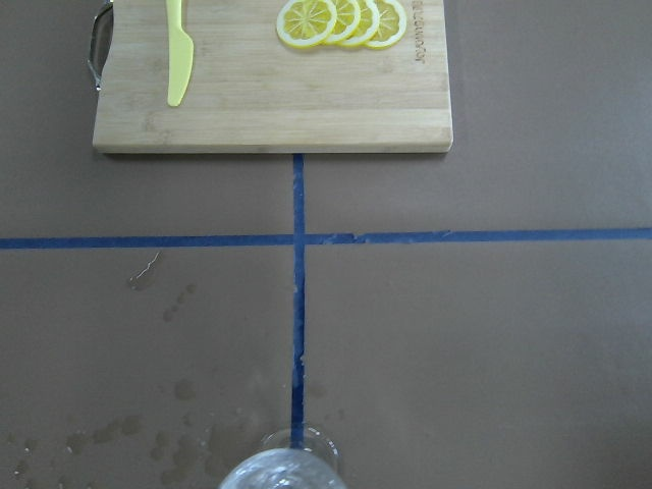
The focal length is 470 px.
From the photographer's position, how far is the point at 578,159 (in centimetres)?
44.4

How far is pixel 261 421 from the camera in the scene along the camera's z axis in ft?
1.263

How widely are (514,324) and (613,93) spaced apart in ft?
0.836

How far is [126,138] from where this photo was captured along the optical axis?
42.9cm

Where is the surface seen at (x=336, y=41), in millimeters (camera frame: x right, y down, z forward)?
(9, -191, 446)

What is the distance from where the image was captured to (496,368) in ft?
1.301

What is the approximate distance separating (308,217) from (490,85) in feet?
0.735

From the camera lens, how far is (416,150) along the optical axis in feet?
1.428

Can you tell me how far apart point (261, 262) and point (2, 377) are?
0.236 m

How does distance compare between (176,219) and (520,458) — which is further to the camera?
(176,219)

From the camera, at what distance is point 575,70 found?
1.535 feet

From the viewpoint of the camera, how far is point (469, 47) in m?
0.473

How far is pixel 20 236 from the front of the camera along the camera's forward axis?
0.424 meters

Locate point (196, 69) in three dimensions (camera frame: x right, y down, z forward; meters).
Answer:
(-0.124, -0.164, 0.446)

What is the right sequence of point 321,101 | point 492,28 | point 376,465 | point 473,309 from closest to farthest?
point 376,465 → point 473,309 → point 321,101 → point 492,28

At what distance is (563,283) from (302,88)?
0.296 metres

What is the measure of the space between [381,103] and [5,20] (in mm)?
397

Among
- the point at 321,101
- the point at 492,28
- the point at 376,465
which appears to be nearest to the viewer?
the point at 376,465

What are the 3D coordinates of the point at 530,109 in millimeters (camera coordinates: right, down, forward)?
(197, -130, 457)

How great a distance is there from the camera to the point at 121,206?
1.416 feet

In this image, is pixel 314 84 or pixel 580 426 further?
pixel 314 84

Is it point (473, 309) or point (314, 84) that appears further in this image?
point (314, 84)

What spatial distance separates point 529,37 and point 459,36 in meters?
0.071
